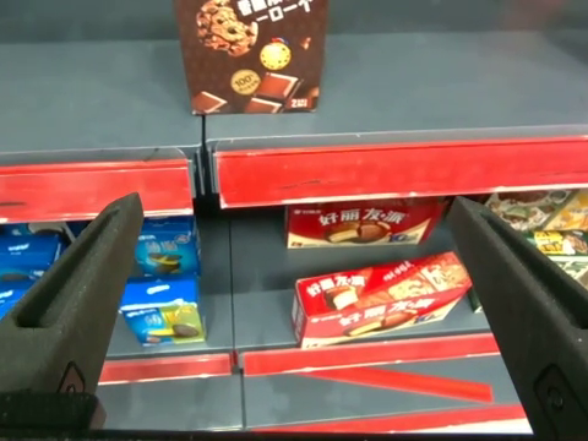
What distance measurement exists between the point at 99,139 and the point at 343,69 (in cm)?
21.1

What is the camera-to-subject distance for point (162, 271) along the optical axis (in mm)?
620

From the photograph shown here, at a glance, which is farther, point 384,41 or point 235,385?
point 235,385

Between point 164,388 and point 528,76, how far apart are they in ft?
2.415

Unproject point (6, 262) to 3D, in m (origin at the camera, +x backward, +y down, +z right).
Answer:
(-0.520, 0.058, -0.392)

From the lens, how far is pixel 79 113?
289 mm

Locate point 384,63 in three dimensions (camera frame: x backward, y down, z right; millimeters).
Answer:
(-364, -142, 80)

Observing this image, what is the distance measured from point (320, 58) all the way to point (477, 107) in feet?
0.470

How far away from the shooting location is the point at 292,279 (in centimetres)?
69.1

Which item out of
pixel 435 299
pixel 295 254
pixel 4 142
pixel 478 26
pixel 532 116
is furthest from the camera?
pixel 295 254

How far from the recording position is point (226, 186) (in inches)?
11.63

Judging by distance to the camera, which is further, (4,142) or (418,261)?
(418,261)

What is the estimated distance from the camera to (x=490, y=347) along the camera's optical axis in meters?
0.672

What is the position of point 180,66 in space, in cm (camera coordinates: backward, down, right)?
(-33.4, -13.1, -9.7)

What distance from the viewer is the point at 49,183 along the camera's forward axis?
26.4cm

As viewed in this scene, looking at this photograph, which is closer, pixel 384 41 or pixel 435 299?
pixel 384 41

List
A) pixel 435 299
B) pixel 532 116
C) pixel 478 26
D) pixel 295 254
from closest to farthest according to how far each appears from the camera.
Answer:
pixel 532 116
pixel 478 26
pixel 435 299
pixel 295 254

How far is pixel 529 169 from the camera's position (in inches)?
13.27

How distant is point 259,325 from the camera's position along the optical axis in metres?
0.638

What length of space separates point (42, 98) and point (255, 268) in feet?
1.505

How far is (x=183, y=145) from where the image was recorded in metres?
0.281

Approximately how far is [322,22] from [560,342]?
238 millimetres

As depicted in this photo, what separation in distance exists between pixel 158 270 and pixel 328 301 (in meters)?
0.268
